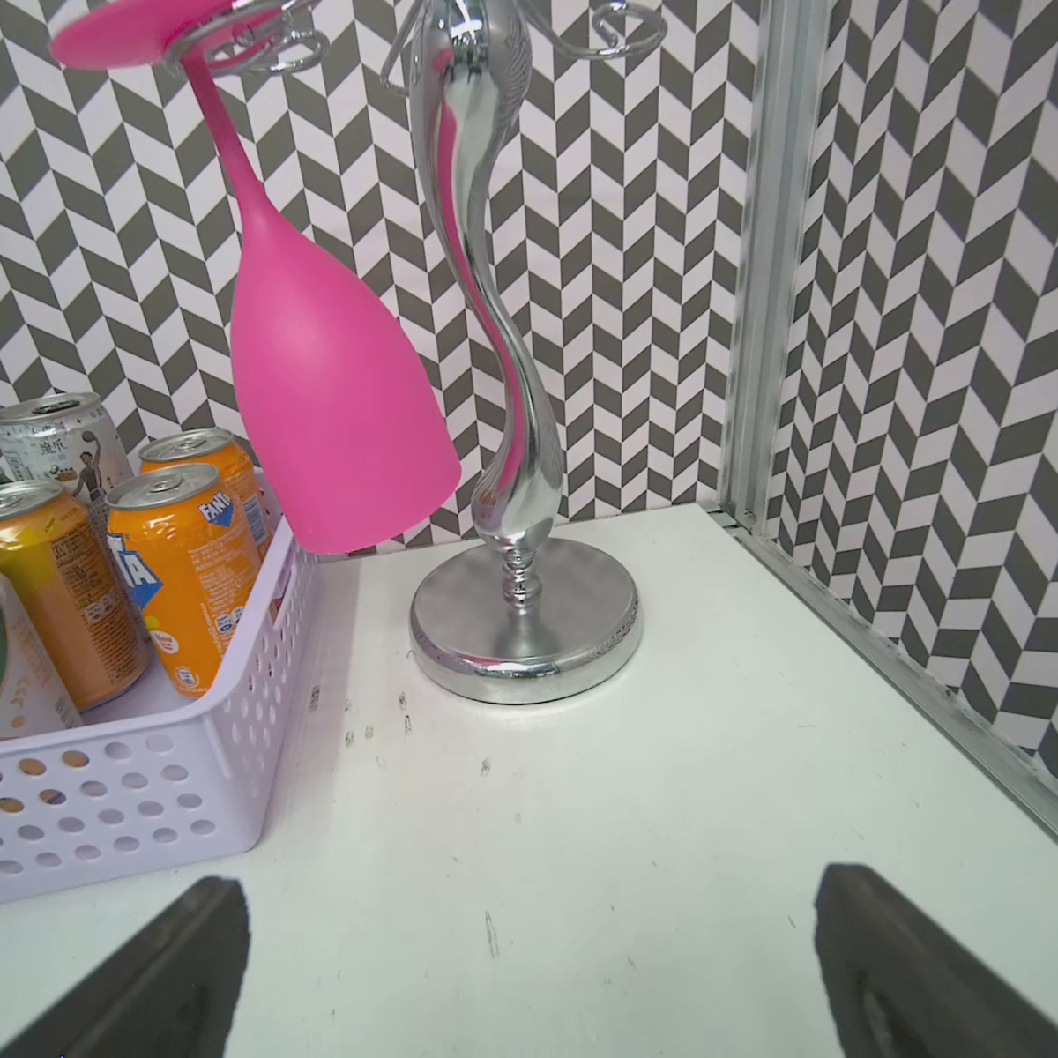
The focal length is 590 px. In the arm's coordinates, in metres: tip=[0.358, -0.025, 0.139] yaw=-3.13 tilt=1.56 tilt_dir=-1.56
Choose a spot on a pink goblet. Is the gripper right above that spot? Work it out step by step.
Pink goblet: at (327, 385)
Going straight down, the gripper lands: below the picture
Offset right in the picture ≈ -0.061 m
Offset up in the picture ≈ 0.162 m
Picture right, in the arm's axes = (cos(yaw), sin(yaw)) = (cos(-3.13), sin(-3.13)) = (-1.000, -0.012)
Picture up, in the arm's axes = (-sin(yaw), cos(yaw)) = (0.012, -1.000)
Move = offset right × picture right + offset up × picture up = -0.061 × (-1.000, -0.012) + 0.162 × (0.012, -1.000) = (0.063, -0.161) m
Goal = tip + move = (0.358, -0.025) + (0.063, -0.161) = (0.421, -0.186) m
Distance to move = √(0.063² + (-0.161)²) = 0.173 m
Lined up (within 0.02 m)? 0.173 ≥ 0.02, so no
